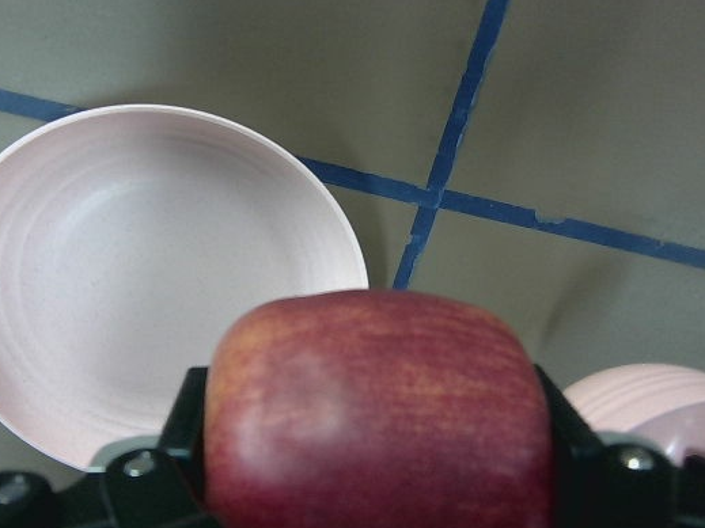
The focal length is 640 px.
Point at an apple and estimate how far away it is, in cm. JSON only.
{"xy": [376, 428], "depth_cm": 11.1}
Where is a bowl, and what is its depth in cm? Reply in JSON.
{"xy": [110, 243], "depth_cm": 30.8}
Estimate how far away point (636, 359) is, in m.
0.36
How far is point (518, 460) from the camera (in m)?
0.11
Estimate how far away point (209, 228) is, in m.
0.31
